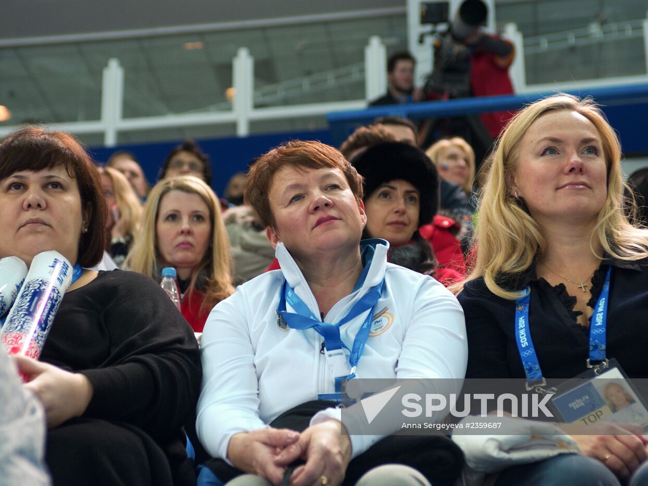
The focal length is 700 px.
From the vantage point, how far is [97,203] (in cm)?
212

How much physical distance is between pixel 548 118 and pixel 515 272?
497 mm

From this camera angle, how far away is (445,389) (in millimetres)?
1683

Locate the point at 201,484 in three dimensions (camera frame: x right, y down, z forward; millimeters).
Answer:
(-281, 552, 1600)

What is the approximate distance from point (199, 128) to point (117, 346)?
6.74 meters

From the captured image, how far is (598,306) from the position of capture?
1.82 meters

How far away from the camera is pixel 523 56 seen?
7.78 m

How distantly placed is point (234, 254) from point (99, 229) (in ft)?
4.86

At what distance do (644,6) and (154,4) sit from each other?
5645mm

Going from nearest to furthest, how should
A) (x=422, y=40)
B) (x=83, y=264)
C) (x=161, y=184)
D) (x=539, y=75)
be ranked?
(x=83, y=264), (x=161, y=184), (x=422, y=40), (x=539, y=75)

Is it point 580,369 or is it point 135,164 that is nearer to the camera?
point 580,369

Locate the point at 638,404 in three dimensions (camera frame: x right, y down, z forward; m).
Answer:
(0.71, 0.37, 1.59)

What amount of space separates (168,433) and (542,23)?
7336 mm

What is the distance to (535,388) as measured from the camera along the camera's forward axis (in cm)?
175

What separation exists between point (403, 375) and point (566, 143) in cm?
90

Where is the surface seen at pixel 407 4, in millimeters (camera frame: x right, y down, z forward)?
(950, -2708, 7990)

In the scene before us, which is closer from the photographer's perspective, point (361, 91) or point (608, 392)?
point (608, 392)

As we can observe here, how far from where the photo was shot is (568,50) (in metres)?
7.64

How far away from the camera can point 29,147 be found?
2.02m

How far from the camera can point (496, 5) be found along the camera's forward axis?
26.4ft

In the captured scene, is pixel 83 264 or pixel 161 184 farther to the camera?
pixel 161 184

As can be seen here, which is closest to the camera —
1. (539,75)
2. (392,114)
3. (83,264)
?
(83,264)

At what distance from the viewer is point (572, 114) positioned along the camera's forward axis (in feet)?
7.02
